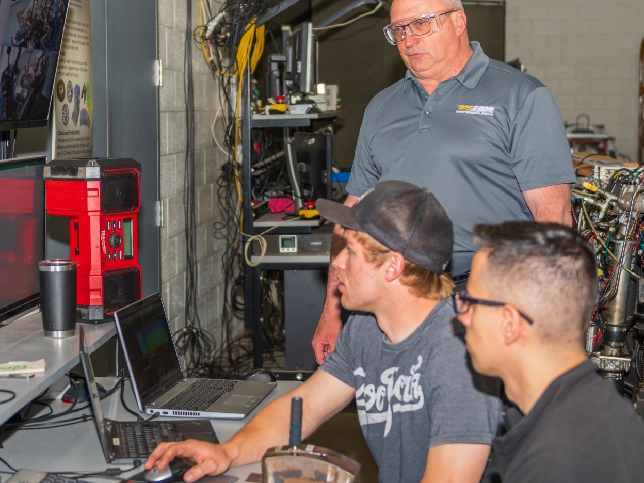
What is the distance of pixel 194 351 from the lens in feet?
16.0

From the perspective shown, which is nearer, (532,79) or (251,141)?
(532,79)

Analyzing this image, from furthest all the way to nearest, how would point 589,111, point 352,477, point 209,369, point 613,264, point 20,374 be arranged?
point 589,111 → point 209,369 → point 613,264 → point 20,374 → point 352,477

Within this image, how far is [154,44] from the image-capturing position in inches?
167

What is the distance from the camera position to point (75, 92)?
3524 mm

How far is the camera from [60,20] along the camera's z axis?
2.66 m

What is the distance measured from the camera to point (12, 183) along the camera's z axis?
2423mm

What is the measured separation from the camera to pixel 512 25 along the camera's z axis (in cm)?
935

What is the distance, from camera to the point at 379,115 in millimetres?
3028

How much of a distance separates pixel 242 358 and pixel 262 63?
1938mm

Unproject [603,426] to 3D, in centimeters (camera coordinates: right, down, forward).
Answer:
(42, 28, 150)

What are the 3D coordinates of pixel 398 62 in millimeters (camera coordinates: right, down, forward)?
(539, -1276, 6914)

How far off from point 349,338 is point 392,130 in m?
0.92

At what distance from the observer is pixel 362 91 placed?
693 cm

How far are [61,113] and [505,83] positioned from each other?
1.55 metres

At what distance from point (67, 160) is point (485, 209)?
1211 millimetres

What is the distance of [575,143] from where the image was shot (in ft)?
28.1

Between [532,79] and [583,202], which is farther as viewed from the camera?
[583,202]

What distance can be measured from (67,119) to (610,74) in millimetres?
7038

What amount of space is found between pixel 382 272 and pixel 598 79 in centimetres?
796

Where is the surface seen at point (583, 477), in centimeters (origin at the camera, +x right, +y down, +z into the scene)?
(38, 35, 146)

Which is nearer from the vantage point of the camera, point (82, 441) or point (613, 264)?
point (82, 441)

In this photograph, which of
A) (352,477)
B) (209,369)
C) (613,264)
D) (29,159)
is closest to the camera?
(352,477)
